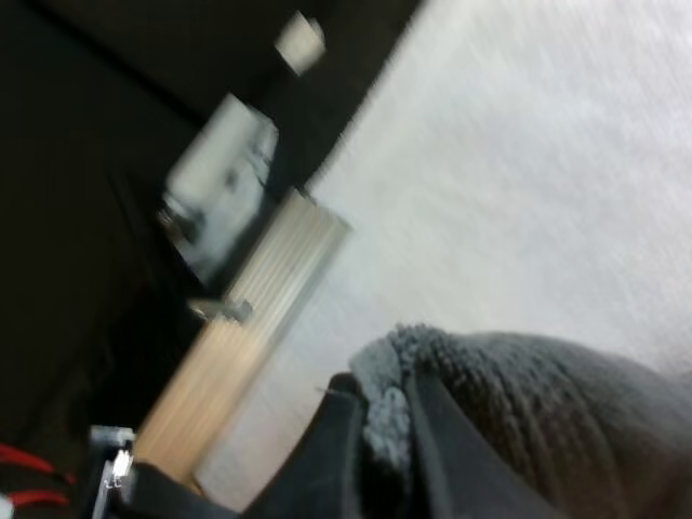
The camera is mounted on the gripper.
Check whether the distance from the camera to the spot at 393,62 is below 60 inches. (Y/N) Y
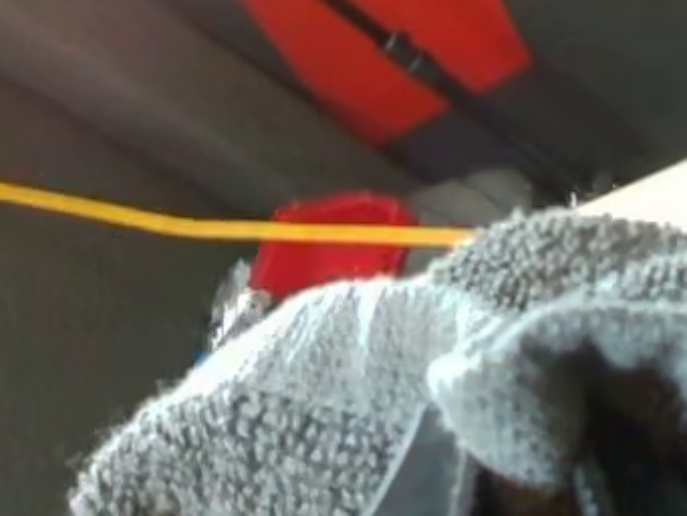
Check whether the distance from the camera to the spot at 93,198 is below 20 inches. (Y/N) N
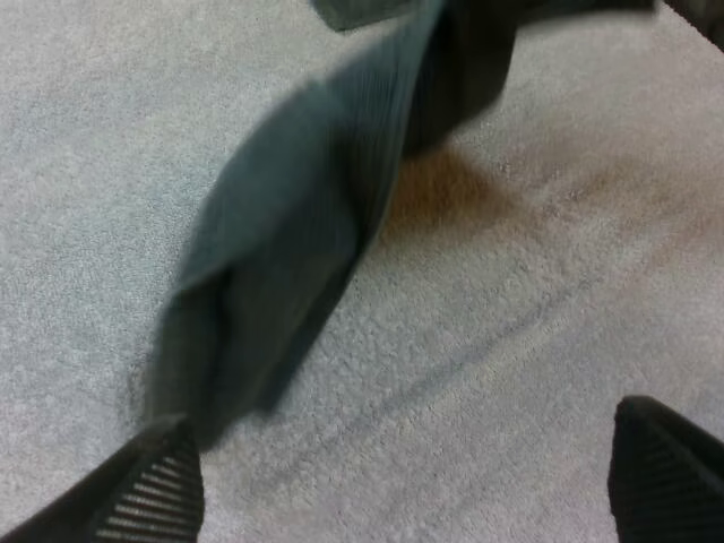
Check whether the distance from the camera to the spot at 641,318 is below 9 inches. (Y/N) N
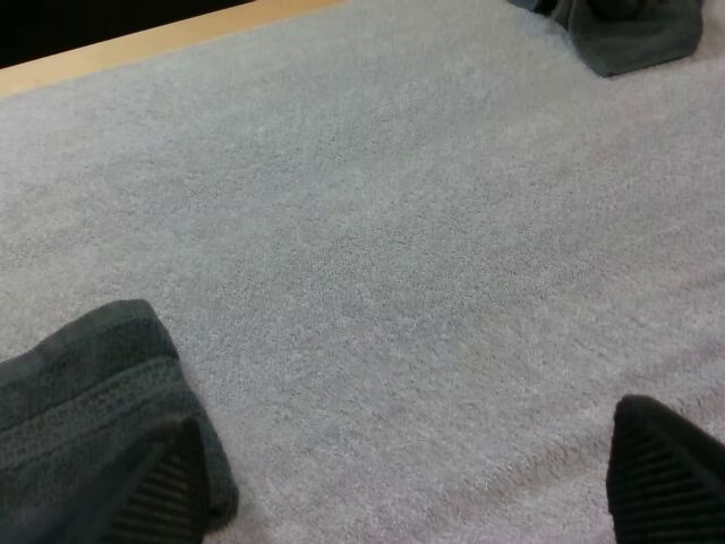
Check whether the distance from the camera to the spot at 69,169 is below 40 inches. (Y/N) Y
